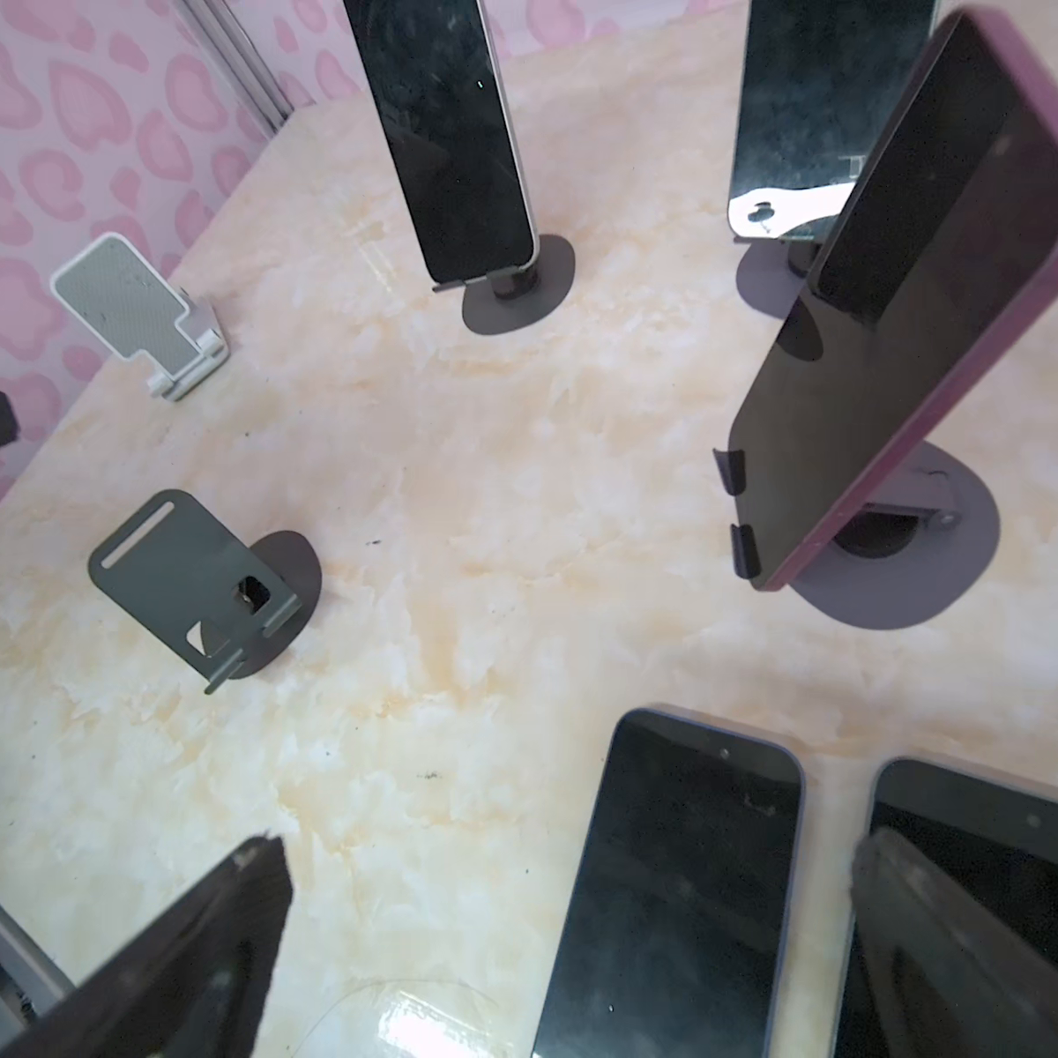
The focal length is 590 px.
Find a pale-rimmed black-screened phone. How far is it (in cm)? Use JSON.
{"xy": [666, 967], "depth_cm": 19.6}
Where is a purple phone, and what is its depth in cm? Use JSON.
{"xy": [972, 226], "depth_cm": 11.9}
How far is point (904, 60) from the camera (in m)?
0.228
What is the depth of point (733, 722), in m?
0.230
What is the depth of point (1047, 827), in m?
0.176
